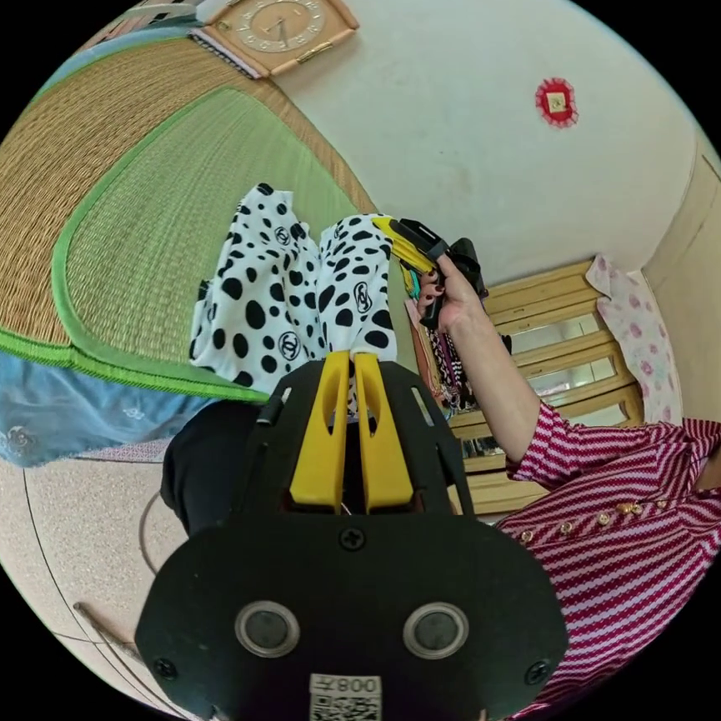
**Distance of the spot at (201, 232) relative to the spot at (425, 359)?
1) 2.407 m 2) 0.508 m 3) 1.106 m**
3

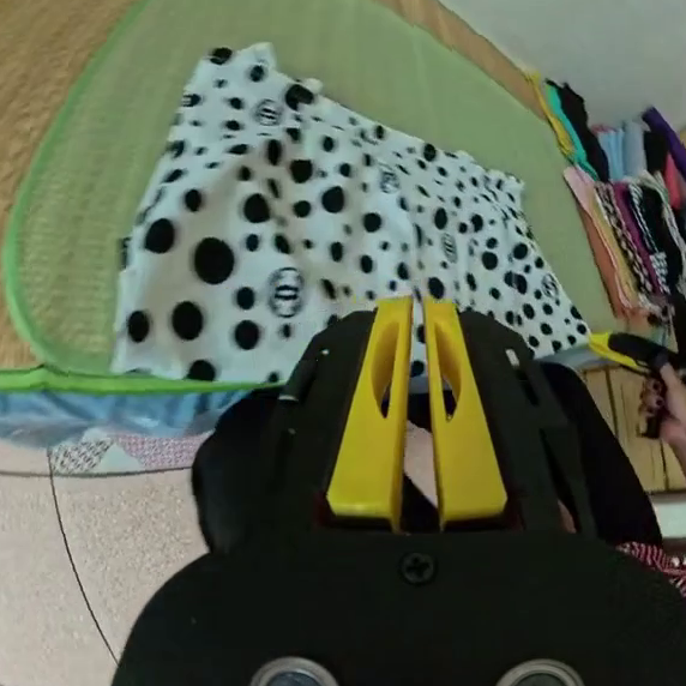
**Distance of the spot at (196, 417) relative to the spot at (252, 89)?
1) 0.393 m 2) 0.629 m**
1

